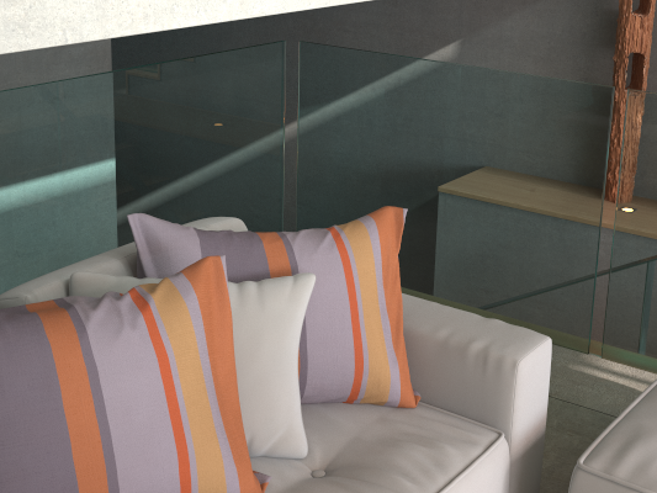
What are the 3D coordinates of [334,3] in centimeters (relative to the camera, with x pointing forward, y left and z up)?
(368, -2, 83)

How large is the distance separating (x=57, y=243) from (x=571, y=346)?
1842 millimetres

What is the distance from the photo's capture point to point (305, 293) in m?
2.48

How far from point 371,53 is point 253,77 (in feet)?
1.55

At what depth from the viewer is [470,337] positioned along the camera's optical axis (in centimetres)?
265

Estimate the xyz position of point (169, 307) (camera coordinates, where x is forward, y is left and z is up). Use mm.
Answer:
(2203, 317, -120)

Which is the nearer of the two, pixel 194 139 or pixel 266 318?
pixel 266 318

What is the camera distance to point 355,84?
4.22 meters

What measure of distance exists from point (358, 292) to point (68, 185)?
1378 millimetres

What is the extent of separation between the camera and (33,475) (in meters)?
2.02

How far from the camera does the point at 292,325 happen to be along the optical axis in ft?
8.06

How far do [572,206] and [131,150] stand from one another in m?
1.55

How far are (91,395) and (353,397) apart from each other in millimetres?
769

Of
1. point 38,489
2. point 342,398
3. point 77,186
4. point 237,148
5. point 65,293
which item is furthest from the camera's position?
point 237,148

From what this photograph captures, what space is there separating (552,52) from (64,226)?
10.6ft

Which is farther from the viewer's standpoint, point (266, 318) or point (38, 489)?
point (266, 318)

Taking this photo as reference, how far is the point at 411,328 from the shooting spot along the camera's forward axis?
271cm

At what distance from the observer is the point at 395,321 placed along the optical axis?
2671mm

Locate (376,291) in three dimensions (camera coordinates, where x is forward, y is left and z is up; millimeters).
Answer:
(2630, -116, -107)

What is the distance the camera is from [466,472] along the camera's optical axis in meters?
2.43

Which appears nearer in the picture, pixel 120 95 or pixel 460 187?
pixel 120 95

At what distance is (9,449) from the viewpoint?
79.1 inches

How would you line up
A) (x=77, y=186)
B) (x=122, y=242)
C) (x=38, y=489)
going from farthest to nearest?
(x=122, y=242) > (x=77, y=186) > (x=38, y=489)
